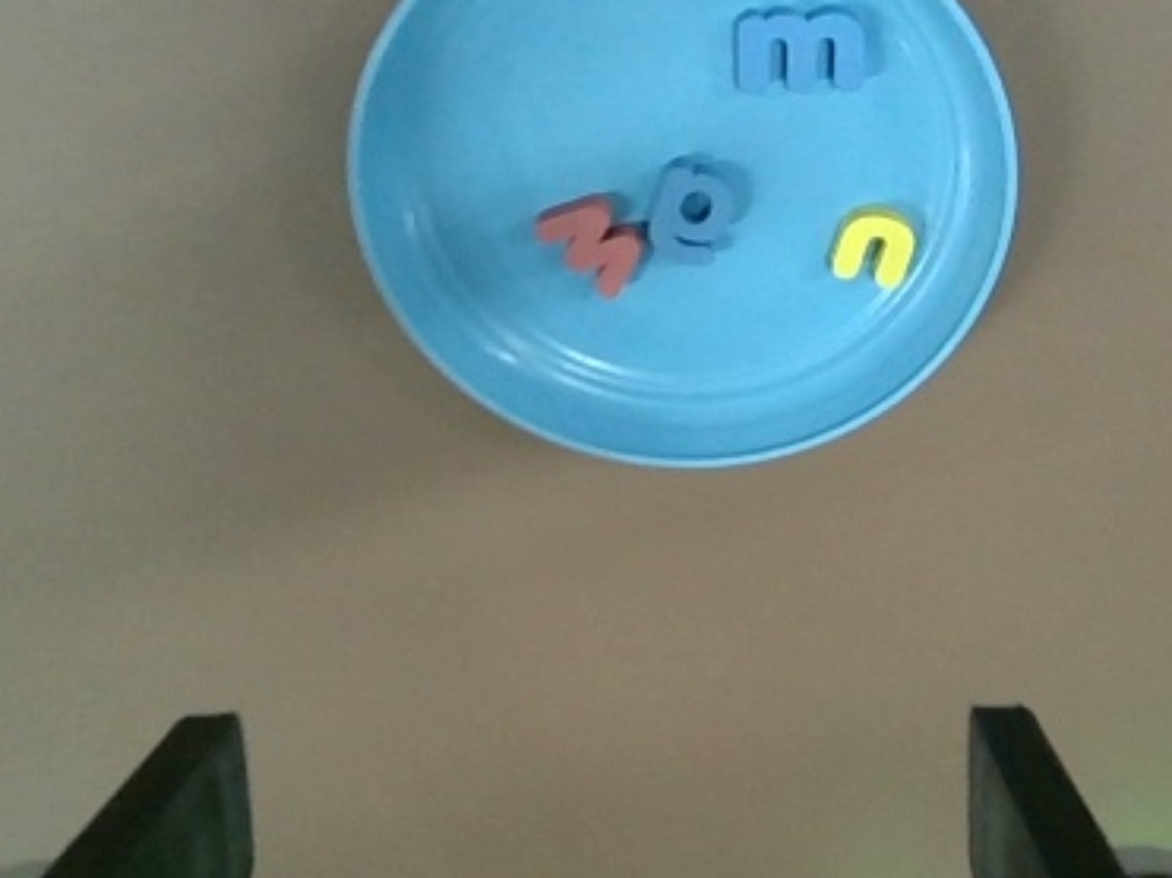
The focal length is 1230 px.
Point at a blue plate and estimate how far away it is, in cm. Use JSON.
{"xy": [570, 55], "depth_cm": 36.3}
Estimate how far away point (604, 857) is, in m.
0.575
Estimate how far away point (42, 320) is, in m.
0.426
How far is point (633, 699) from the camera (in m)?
0.516
